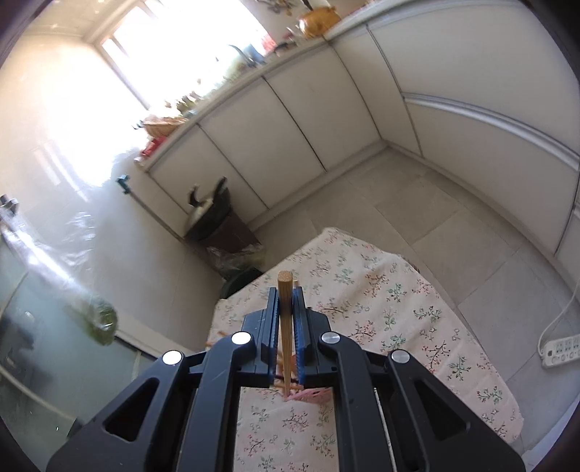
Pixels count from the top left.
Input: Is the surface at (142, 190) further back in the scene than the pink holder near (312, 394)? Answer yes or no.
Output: yes
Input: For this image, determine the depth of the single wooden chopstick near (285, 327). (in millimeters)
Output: 119 millimeters
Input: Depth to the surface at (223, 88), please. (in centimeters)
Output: 125.3 centimeters
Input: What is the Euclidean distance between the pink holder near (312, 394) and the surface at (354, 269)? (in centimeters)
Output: 27.8 centimeters
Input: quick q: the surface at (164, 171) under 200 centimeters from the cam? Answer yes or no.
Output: yes
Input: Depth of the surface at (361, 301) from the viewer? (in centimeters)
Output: 42.3 centimeters
